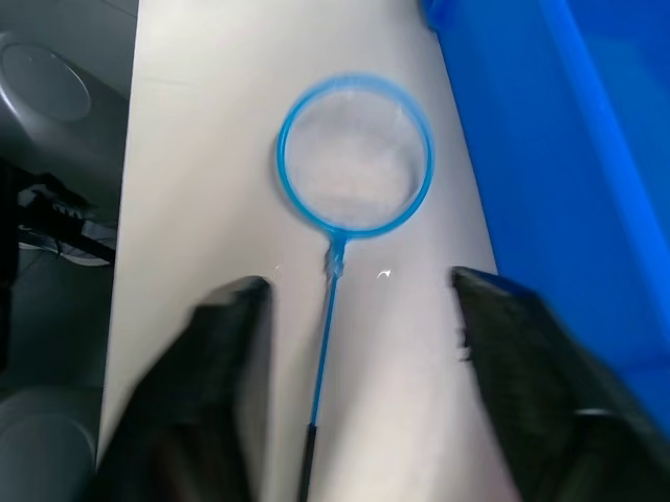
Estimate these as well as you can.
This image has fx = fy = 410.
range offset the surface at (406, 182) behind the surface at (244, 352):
0.12 meters.
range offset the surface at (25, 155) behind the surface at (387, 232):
0.13 meters.
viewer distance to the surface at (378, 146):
0.19 meters.
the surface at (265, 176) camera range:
0.18 meters.
